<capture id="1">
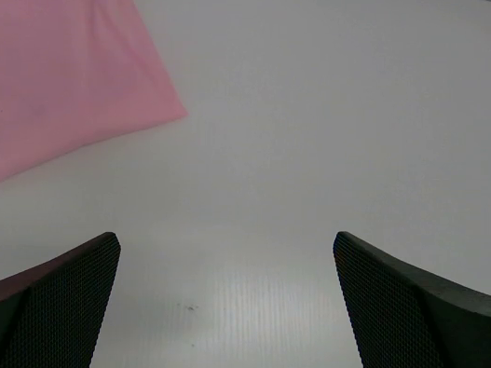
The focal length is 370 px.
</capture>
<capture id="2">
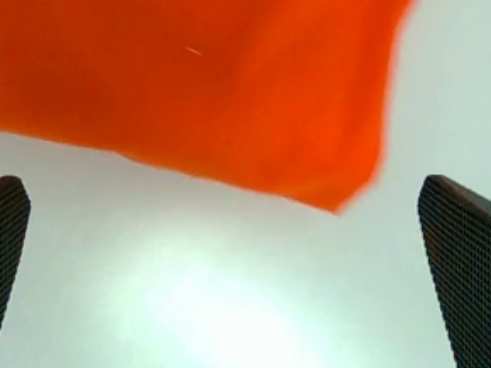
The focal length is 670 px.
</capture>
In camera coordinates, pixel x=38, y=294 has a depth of 12.7 in.
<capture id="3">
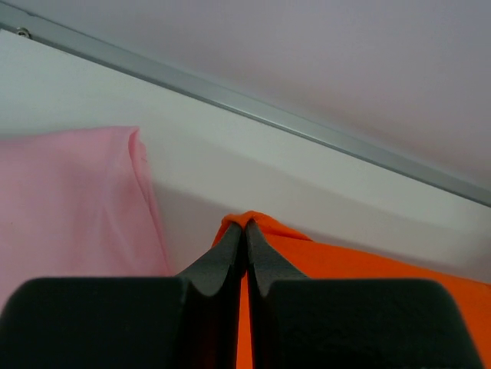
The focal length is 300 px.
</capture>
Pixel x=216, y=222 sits 12.6 in from the camera.
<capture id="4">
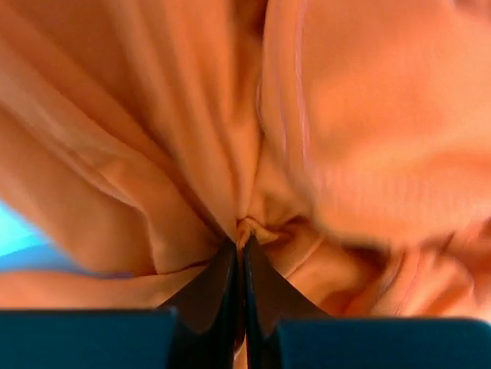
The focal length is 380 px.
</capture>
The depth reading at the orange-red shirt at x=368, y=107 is 4.6 in.
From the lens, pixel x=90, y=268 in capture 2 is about 12.9 in away.
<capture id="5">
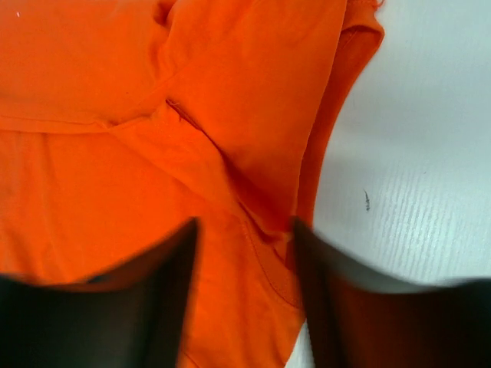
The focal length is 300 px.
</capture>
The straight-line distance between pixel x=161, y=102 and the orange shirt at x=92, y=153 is 3.6 in.
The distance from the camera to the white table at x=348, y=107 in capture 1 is 17.5 in.
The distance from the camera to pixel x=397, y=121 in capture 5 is 7.4 in.
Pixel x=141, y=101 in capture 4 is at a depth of 4.7 in.
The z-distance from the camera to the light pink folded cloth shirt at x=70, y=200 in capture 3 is 10.3 in.
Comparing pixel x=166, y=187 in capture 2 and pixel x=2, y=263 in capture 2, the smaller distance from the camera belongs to pixel x=2, y=263 in capture 2.
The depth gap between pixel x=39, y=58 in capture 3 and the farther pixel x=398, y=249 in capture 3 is 3.2 in.
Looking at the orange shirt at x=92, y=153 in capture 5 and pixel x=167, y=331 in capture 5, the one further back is the orange shirt at x=92, y=153 in capture 5.
